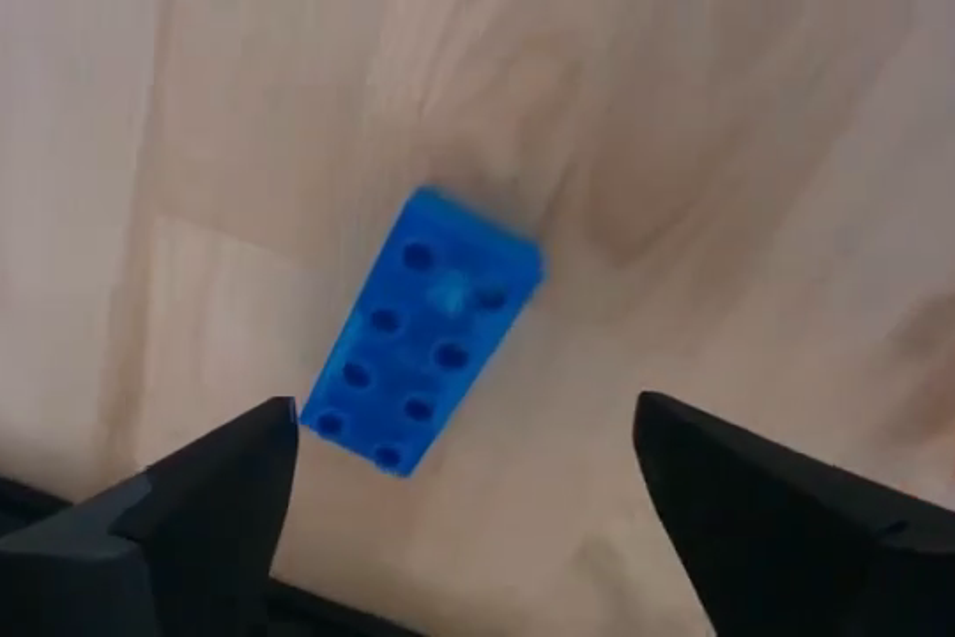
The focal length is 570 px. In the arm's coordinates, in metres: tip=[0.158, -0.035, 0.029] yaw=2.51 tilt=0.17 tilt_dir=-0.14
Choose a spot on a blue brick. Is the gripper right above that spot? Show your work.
Blue brick: at (427, 337)
Going straight down, the gripper lands at: (473, 367)
Offset right in the picture ~ -0.010 m
Offset up in the picture ~ 0.007 m
Picture right, in the arm's axes = (cos(yaw), sin(yaw)) = (cos(2.51), sin(2.51)) = (-0.807, 0.590)
Picture up, in the arm's axes = (-sin(yaw), cos(yaw)) = (-0.590, -0.807)
Move = offset right * picture right + offset up * picture up = -0.010 * (-0.807, 0.590) + 0.007 * (-0.590, -0.807) = (0.004, -0.012) m
Goal = tip + move = (0.158, -0.035) + (0.004, -0.012) = (0.162, -0.047) m
Distance to move = sqrt(0.004**2 + (-0.012)**2) = 0.013 m
Lined up (within 0.02 m)? 0.013 < 0.02, so yes
